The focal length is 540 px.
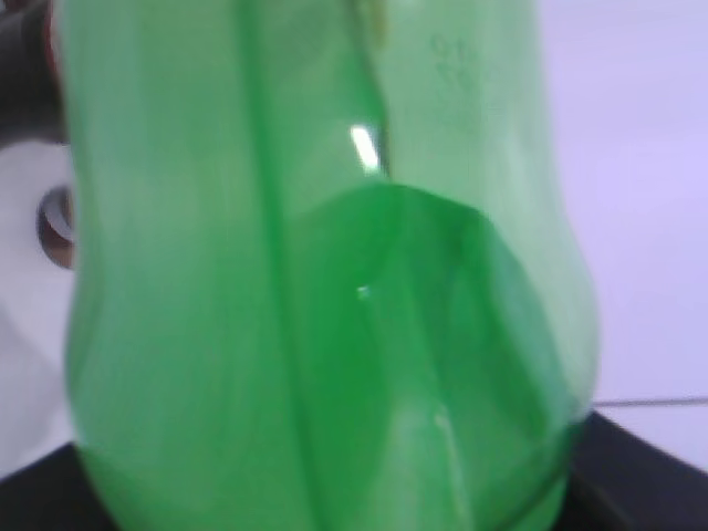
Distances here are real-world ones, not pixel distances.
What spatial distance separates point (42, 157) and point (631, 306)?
37.8 cm

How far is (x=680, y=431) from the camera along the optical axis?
35.3cm

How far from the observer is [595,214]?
1.252 feet

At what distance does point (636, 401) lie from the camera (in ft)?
1.180

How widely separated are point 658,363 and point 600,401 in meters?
0.046

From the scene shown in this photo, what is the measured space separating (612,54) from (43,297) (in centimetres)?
39.8

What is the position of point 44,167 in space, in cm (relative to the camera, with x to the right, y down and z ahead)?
(-17.5, -4.4, 30.7)

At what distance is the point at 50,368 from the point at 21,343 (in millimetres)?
23

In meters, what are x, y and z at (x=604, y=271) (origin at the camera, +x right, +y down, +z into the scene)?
(0.170, 0.018, 0.375)

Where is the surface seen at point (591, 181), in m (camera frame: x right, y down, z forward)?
(0.165, -0.045, 0.384)

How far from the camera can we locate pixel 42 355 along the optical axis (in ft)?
0.962

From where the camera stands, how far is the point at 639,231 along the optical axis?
37.5cm

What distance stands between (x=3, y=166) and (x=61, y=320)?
8.8cm

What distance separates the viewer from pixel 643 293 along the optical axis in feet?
1.212

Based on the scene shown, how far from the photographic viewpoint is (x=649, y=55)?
38.4cm

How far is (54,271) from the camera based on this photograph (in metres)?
0.305

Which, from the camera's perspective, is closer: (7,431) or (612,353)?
(7,431)

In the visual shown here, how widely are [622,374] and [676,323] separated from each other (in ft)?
0.162

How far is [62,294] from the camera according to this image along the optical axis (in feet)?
1.009

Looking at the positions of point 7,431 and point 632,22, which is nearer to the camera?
point 7,431
